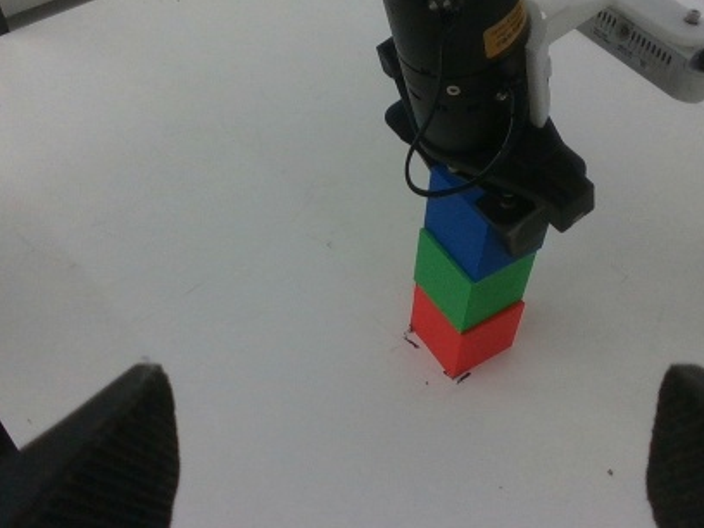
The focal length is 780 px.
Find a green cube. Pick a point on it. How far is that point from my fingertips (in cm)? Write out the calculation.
Where the fingertips would meet: at (409, 431), depth: about 11.9 cm
Green cube: at (470, 301), depth: about 44.3 cm
Forward = object depth - fingertip depth = 44.3 - 11.9 = 32.4 cm
Right of the fingertips: about 5.5 cm
Down from the fingertips: about 1.3 cm
Distance = sqrt(forward^2 + right^2 + down^2) = sqrt(32.4^2 + 5.5^2 + 1.3^2) = 32.9 cm
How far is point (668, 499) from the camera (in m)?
0.113
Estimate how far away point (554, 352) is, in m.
0.526
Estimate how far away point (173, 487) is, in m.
0.116
